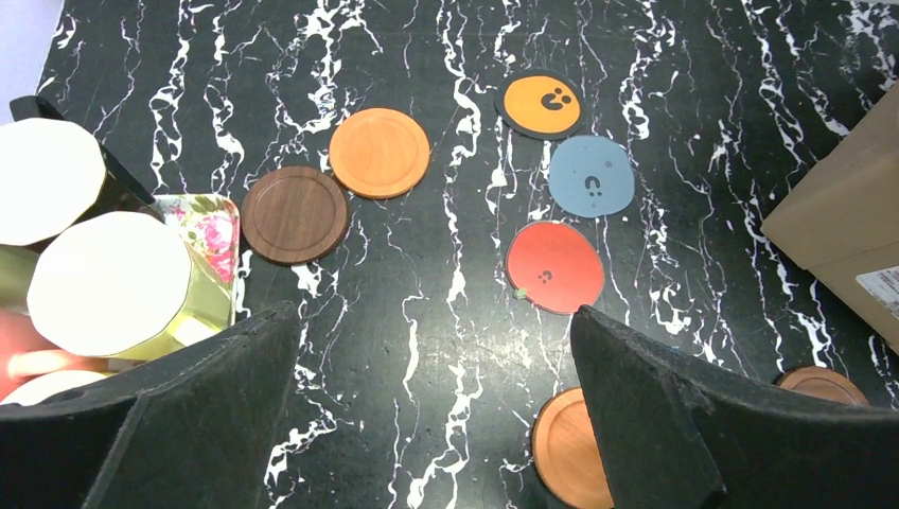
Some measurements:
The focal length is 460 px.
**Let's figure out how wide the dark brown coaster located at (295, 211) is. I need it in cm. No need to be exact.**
about 9 centimeters

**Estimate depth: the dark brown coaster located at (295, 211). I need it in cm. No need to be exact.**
about 39 centimeters

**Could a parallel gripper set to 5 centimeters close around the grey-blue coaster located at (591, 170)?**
nope

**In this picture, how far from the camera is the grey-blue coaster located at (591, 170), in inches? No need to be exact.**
about 17 inches

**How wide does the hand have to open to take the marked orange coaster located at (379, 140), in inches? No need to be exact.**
about 4 inches

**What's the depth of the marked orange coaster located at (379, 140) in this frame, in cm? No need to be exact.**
about 42 centimeters

